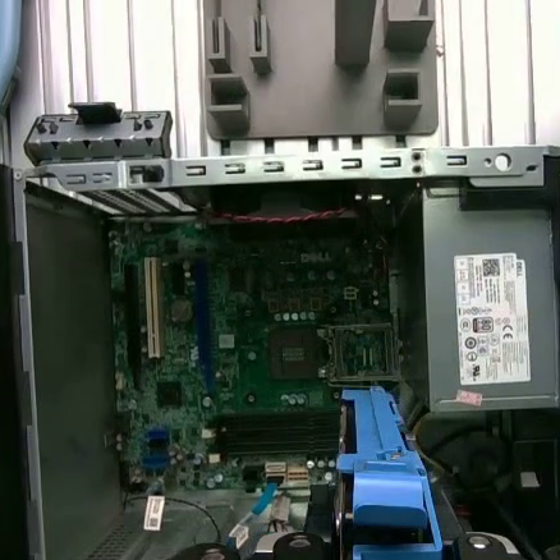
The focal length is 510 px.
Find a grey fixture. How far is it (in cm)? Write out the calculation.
Location: (317, 65)
Edges: (206, 70), (436, 70)
Span in the image = 436 - 206 = 230 px
Real span ≈ 20.5 cm
Distance = focal length · real span / span in the image = 510 · 20.5 / 230 = 45.5 cm
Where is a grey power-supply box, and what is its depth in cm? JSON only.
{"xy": [477, 321], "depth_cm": 30.3}
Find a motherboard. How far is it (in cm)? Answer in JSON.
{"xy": [261, 347], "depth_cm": 44.1}
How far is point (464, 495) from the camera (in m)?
0.445
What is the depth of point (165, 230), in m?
0.438
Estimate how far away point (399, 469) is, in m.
0.139
